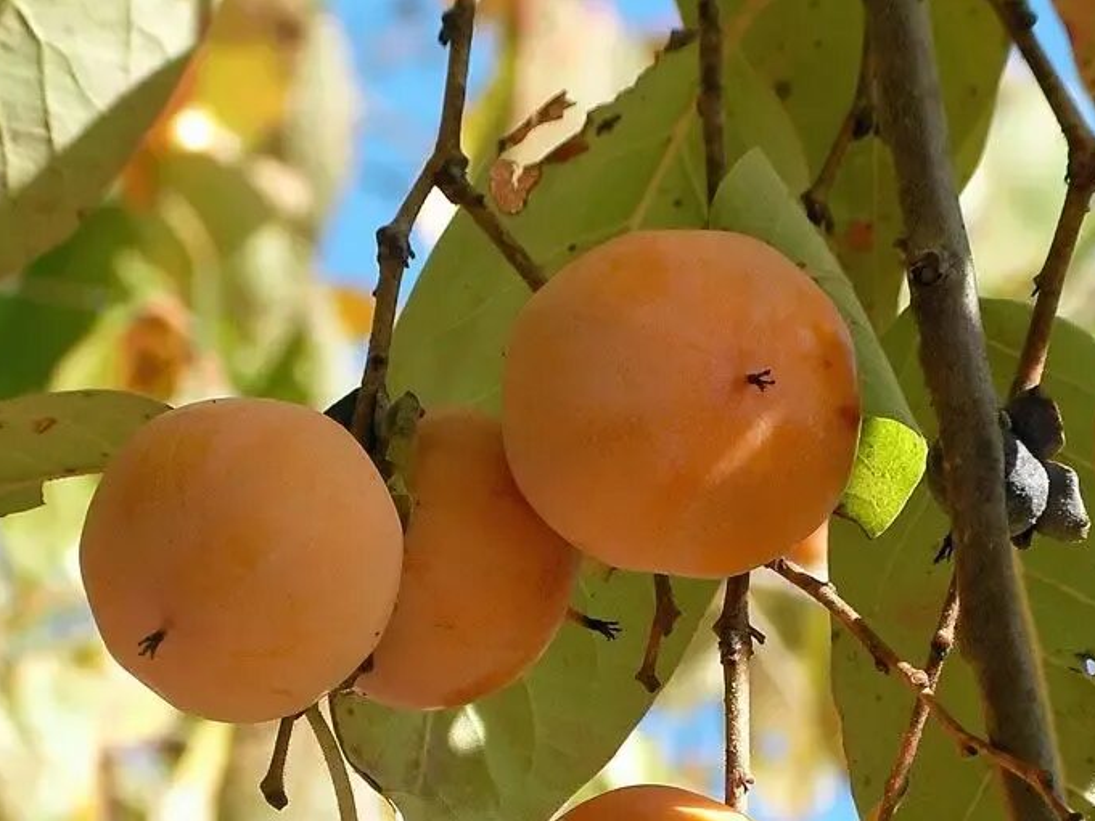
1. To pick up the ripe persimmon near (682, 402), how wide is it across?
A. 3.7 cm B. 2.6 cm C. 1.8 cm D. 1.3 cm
A. 3.7 cm
